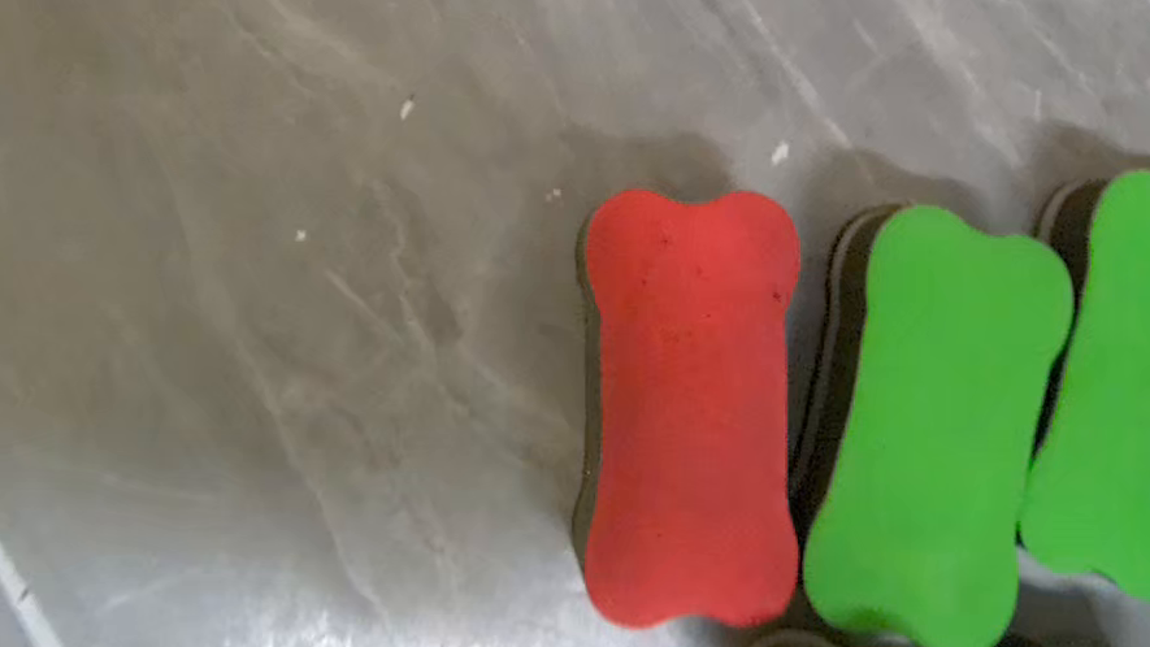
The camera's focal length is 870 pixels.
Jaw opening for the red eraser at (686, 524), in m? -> approximately 0.034 metres
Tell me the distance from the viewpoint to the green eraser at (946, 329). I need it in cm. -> approximately 15.8 centimetres
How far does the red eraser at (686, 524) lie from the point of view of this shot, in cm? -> approximately 15.3 centimetres
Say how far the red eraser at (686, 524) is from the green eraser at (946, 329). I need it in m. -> approximately 0.057 metres
